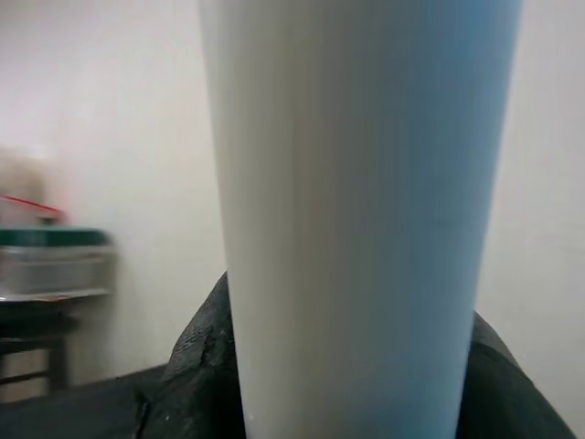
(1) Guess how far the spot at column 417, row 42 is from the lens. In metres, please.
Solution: Estimated at 0.049 metres.
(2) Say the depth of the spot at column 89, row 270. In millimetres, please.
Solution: Around 888 millimetres.
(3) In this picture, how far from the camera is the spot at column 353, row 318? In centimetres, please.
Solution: Close to 6.0 centimetres.
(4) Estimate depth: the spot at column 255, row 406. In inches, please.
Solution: The camera is 2.5 inches from the spot at column 255, row 406.
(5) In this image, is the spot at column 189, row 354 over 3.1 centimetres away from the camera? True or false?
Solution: true
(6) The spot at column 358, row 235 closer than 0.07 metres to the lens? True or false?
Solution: true
